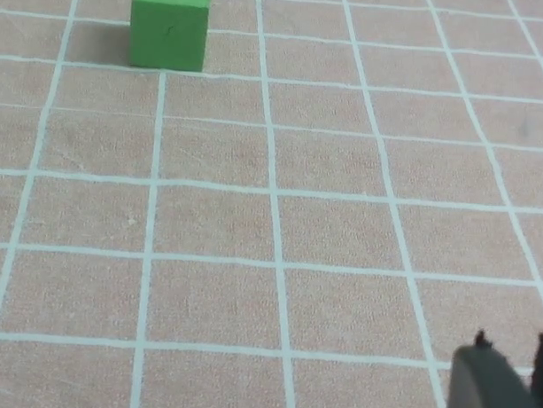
> How far does the surface at (175,170) lie from the point of view of this shot?
A: 15.7 cm
B: 32.5 cm
C: 67.5 cm
D: 7.6 cm
B
> What's the camera depth reading for the surface at (529,98)?
A: 12.8 cm
B: 71.4 cm
C: 22.7 cm
D: 40.3 cm
D
> Is the surface at (275,290) or is the surface at (368,107) the farther one from the camera?
A: the surface at (275,290)
B: the surface at (368,107)
B
> Checking: how far is the surface at (395,202) from my camera right now?
A: 100.1 cm
B: 57.6 cm
C: 33.2 cm
D: 173.8 cm
C
> Is the surface at (329,277) nearer the camera than the surface at (497,21) is?
A: Yes
B: No
A
> Kindly provide the distance between the surface at (368,107) and the surface at (329,277).
A: 15.5 cm
B: 11.1 cm
B
